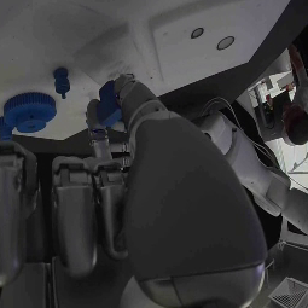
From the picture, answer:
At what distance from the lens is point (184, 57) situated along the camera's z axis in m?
0.167

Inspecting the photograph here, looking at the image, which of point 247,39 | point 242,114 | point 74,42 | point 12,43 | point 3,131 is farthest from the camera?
point 242,114

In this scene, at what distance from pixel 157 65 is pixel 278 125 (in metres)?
1.657

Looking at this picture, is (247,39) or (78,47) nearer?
(78,47)

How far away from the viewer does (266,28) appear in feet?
0.509

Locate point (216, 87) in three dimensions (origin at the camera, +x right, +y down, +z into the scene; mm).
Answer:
(144, -117, 340)

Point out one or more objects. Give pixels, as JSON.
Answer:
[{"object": "small blue peg", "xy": [109, 104]}]

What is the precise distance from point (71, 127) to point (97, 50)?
0.176 m

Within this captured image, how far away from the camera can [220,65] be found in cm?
22.3

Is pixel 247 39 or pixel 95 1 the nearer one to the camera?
pixel 95 1

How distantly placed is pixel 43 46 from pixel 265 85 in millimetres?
1733

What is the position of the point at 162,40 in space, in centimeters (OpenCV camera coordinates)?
(0.9, -8.0, 12.9)

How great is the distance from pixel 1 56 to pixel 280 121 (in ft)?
5.887

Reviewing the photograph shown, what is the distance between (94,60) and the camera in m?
0.121

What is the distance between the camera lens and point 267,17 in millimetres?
133

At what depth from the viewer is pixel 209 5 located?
0.344ft

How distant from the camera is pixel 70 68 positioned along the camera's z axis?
0.125 metres

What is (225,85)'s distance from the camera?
0.348 metres
